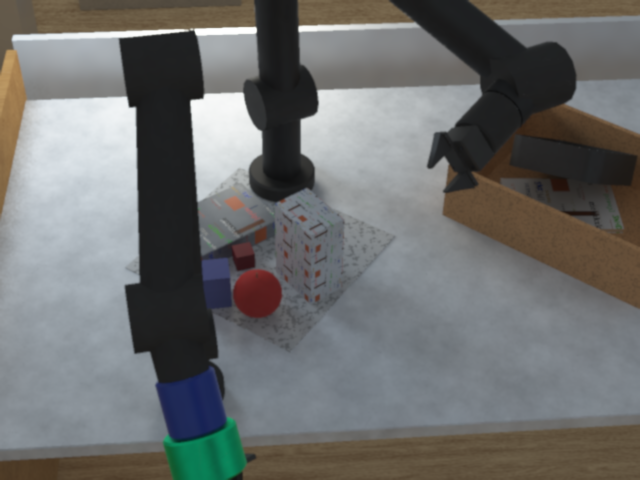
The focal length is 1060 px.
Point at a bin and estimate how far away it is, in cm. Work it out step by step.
Position in the image: (573, 160)
Opposite edges: (512, 148), (633, 173)
Size in the image = √((633 - 512)² + (173 - 148)²) = 124 px
True size ≈ 23.2 cm
Distance from the camera = focal length × true size / size in the image = 1060 × 23.2 / 124 = 198.3 cm
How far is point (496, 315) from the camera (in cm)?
180.4
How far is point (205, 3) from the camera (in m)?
3.911
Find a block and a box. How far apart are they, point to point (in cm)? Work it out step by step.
Block: at (217, 283), depth ≈ 176.5 cm
Box: at (309, 245), depth ≈ 172.4 cm
Gap in the image plane ≈ 16.6 cm
Depth gap = 176.5 - 172.4 = 4.1 cm
Total distance = √(gap in the image plane² + depth gap²) = √(16.6² + 4.1²) = 17.1 cm
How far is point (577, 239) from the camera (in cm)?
181.8
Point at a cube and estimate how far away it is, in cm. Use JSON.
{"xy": [243, 256], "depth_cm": 185.2}
